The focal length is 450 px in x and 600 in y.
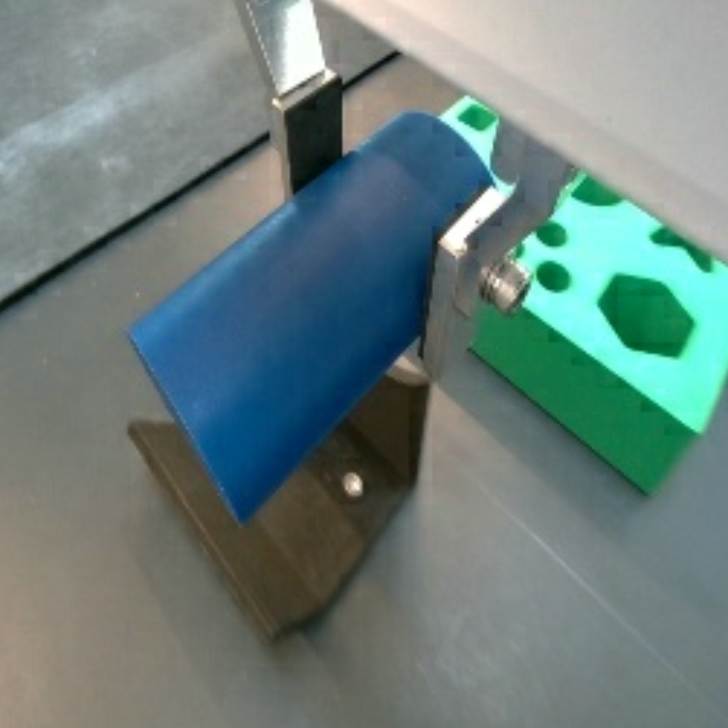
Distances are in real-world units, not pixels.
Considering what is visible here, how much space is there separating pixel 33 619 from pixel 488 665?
0.751 ft

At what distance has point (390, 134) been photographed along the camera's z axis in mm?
148

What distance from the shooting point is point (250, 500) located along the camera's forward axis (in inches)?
4.73

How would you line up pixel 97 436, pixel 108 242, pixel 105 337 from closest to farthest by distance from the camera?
pixel 97 436
pixel 105 337
pixel 108 242

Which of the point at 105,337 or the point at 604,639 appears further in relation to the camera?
the point at 105,337

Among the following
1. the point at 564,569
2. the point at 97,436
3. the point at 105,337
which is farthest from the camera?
the point at 105,337

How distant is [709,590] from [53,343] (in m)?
0.418

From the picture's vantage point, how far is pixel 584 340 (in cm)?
25.0

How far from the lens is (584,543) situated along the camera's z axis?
24.5 cm

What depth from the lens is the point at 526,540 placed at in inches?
9.70

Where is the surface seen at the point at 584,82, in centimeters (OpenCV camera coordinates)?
(3.0, -2.9, 6.1)

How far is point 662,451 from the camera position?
0.240 metres

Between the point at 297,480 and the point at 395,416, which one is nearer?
the point at 395,416

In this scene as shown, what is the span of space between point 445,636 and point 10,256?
360 mm

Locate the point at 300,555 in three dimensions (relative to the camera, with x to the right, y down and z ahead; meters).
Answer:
(-0.033, 0.075, 0.235)

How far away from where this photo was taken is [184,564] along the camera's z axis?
23.9 centimetres

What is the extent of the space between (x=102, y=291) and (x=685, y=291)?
39.8 cm

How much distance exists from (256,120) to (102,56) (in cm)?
13.2

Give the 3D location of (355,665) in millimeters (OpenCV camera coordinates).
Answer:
(-4, 109, 216)

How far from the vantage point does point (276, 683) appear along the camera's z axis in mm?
212

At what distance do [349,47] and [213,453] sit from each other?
1.559 ft

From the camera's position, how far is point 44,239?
340 mm
